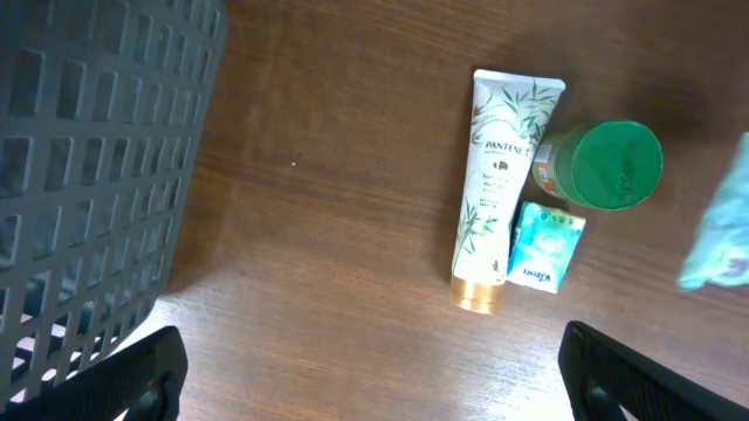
Give me the fingertip distance to the green-lidded jar at (x=597, y=163). In inches, please. No need to be exact. 10
Okay so which is closer to the fingers, the tube at (x=516, y=98) or the grey basket at (x=110, y=60)? grey basket
Could you tell me how far to the left or right the pale green pouch at (x=550, y=228) is from the fingers, in inches? No need to be exact. right by 6
